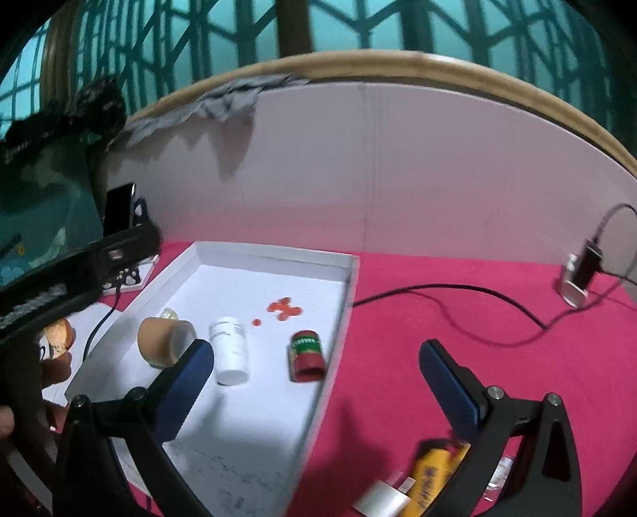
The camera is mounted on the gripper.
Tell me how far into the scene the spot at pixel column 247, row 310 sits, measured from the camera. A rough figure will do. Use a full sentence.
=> In camera coordinates, the spot at pixel column 247, row 310 has a depth of 0.28 m.
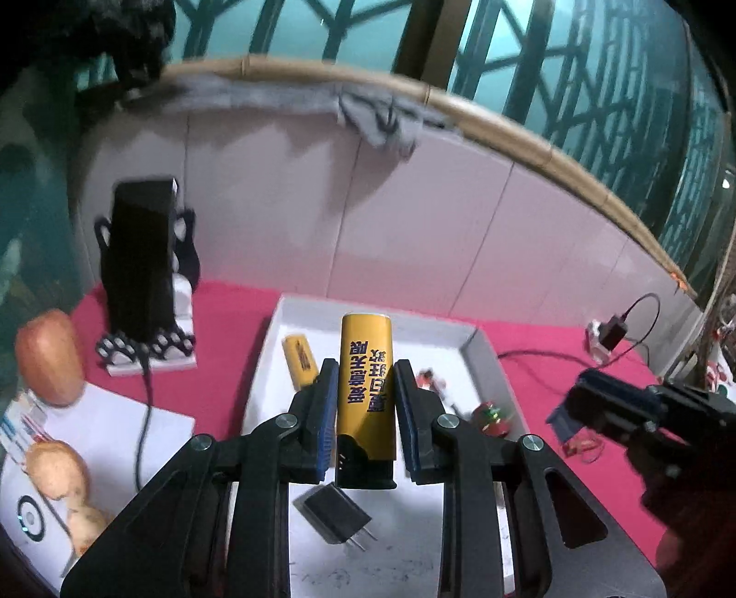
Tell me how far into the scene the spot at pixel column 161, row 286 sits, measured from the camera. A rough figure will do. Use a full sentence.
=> In camera coordinates, the spot at pixel column 161, row 286 has a depth of 0.21 m.
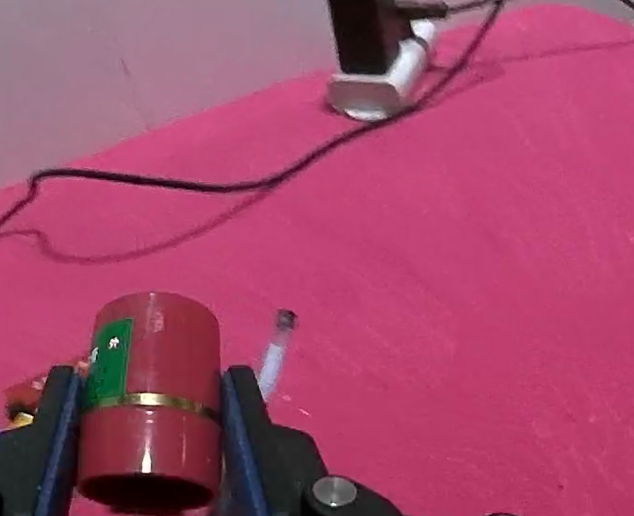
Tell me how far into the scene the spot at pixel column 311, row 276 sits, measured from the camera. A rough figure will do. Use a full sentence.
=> In camera coordinates, the spot at pixel column 311, row 276 has a depth of 0.30 m.
